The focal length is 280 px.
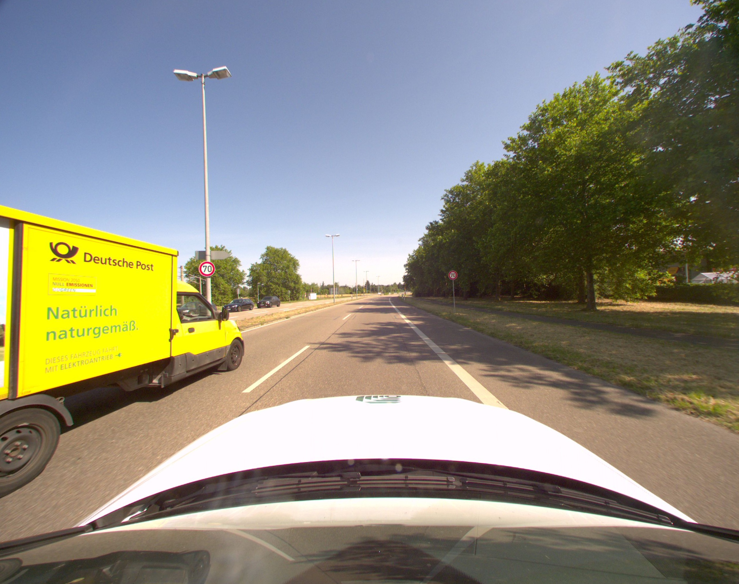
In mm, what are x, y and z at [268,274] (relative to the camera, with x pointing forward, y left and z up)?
(79282, 30467, 4555)

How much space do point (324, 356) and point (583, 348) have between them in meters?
6.39

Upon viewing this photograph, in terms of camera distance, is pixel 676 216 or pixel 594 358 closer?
pixel 594 358

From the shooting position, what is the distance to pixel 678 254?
52.9ft

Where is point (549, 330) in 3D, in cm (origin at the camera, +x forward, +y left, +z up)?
(990, -627, -143)

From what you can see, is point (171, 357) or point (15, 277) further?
point (171, 357)

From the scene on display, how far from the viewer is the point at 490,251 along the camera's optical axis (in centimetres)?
2157

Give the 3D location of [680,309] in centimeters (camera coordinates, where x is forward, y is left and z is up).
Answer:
(2021, -2238, -140)

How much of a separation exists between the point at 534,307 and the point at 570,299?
14294 millimetres

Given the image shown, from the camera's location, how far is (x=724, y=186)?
25.0ft

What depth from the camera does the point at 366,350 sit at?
7528 mm

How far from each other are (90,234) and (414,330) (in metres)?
9.62

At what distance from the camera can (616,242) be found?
17232mm

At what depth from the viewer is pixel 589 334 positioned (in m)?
8.96

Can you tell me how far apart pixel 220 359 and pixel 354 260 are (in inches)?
2700

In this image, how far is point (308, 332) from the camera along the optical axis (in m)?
11.2

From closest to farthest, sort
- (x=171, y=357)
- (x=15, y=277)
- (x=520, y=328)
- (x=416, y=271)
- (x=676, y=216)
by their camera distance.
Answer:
(x=15, y=277), (x=171, y=357), (x=520, y=328), (x=676, y=216), (x=416, y=271)

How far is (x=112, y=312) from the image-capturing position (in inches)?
118

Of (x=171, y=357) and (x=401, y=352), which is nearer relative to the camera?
(x=171, y=357)

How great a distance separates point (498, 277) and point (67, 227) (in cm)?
3728

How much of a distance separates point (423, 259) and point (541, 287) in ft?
64.9

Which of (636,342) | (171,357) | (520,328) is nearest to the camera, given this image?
(171,357)

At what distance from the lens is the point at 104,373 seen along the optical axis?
290 cm
